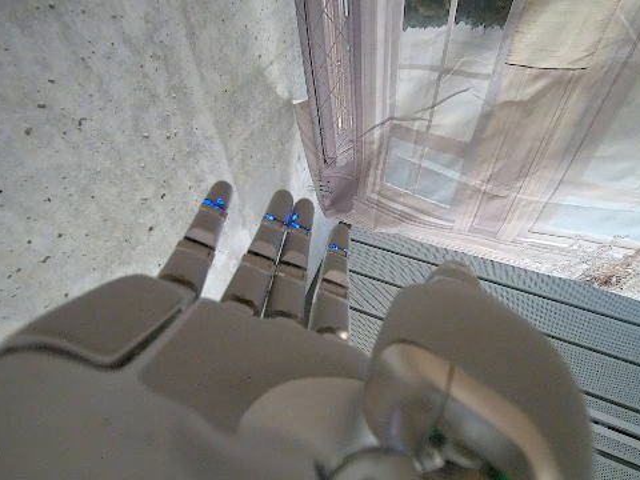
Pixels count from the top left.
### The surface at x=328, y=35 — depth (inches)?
23.2 inches

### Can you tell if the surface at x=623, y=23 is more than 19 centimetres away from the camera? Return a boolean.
True

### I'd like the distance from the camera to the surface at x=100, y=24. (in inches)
14.5 inches

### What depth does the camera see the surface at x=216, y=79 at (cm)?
56.9 centimetres

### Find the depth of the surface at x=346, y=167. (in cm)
82.0 centimetres

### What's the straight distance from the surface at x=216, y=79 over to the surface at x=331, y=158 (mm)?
340 millimetres

